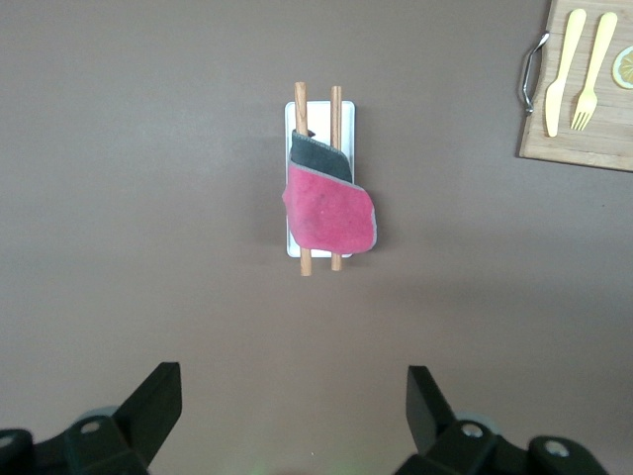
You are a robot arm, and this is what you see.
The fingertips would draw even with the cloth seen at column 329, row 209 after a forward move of 0.341 meters.
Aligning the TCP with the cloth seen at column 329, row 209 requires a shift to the right.
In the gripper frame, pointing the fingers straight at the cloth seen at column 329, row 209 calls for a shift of 0.023 meters right and 0.075 meters up.
